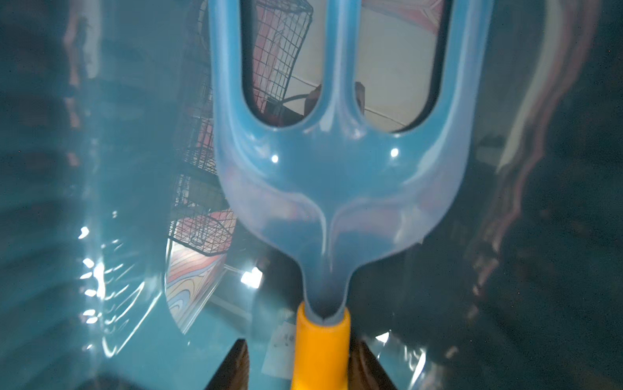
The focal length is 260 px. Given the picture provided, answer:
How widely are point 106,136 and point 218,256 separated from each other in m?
0.053

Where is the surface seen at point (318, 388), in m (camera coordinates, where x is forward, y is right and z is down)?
(0.083, 0.002, 0.058)

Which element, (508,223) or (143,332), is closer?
(508,223)

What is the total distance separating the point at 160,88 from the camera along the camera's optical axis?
0.266 feet

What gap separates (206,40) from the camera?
78mm

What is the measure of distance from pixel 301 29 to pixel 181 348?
12.2 centimetres

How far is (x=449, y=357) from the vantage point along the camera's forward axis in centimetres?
9.7

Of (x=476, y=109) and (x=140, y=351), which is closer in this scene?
(x=476, y=109)

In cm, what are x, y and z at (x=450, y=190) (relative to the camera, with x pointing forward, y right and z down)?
(8.3, 4.2, -0.1)

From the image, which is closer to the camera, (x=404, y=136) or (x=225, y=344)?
(x=404, y=136)

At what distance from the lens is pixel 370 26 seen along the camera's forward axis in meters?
0.076

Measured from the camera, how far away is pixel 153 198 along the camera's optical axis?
0.301 ft

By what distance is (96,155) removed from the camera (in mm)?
86

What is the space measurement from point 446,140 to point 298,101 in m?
0.044

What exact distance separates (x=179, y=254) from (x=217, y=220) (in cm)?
2.1

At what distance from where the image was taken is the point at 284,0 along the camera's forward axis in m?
0.076

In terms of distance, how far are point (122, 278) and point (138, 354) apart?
0.036 metres

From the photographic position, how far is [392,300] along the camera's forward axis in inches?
3.70

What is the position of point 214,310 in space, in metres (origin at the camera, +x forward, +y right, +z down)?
(0.102, -0.039, 0.043)

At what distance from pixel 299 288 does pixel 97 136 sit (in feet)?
0.276

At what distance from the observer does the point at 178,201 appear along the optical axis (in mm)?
92
